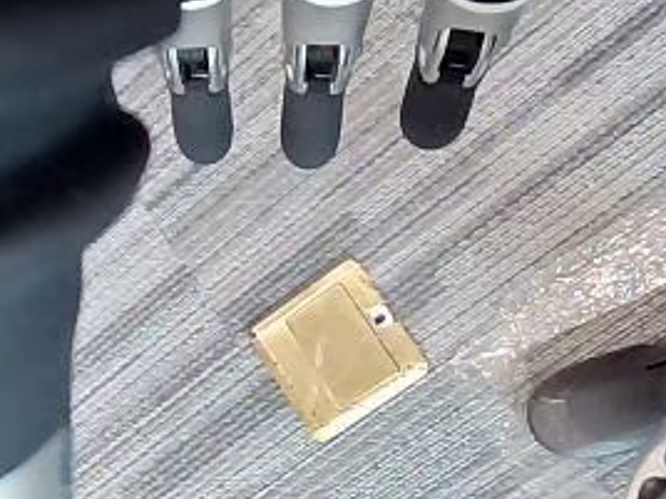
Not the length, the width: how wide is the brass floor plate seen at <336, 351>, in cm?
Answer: 11.4 centimeters.
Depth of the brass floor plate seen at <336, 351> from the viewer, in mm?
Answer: 616 millimeters.
